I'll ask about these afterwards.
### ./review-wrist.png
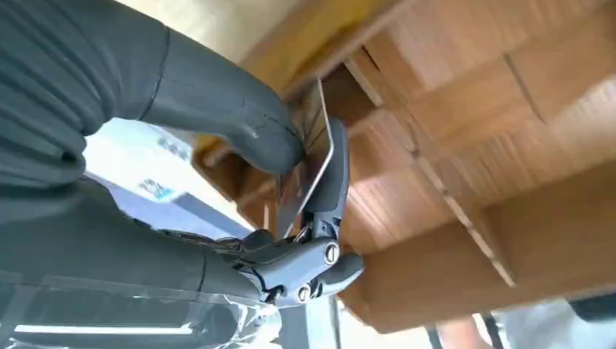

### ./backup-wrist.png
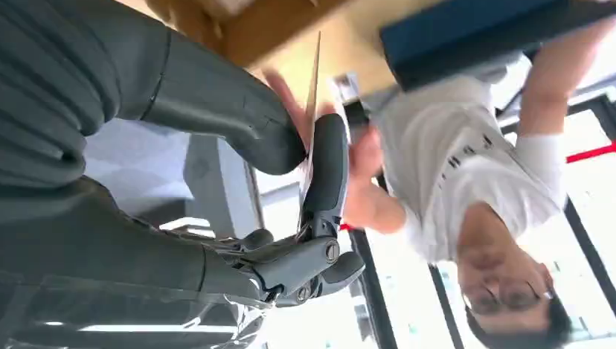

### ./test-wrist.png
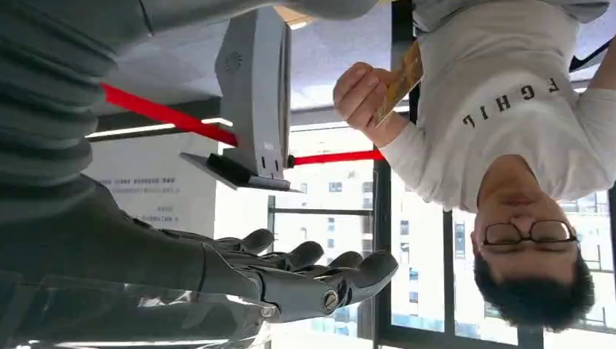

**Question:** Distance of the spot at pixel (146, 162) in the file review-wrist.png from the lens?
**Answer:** ~22.6 centimeters.

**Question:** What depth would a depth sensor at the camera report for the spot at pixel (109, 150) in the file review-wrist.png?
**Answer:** ~21.4 centimeters.

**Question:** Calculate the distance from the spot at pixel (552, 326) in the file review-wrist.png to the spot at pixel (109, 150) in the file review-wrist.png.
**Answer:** ~84.7 centimeters.

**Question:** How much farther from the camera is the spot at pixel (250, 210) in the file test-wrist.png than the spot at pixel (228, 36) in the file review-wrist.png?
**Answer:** 319.0 centimeters.

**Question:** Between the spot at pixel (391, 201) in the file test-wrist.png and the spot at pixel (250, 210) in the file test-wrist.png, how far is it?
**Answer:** ~144.0 centimeters.

